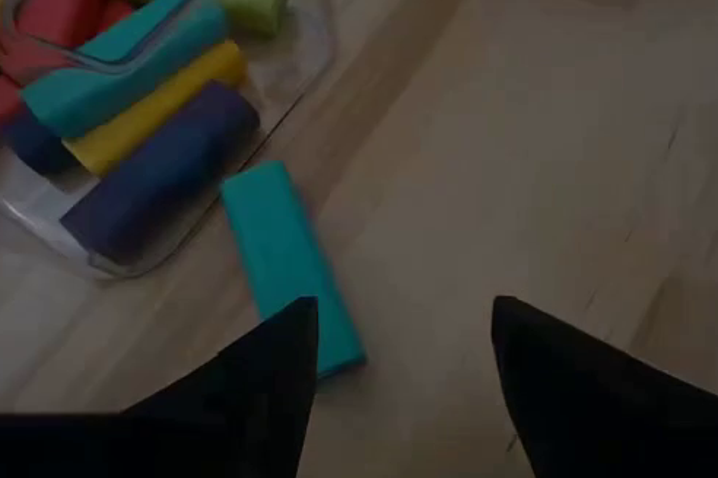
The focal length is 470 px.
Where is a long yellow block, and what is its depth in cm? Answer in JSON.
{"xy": [107, 146], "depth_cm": 17.4}
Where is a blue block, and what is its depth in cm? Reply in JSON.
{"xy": [285, 263], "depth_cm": 15.0}
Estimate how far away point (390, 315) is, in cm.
15.4
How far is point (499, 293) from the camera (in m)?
0.152
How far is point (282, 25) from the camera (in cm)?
21.6
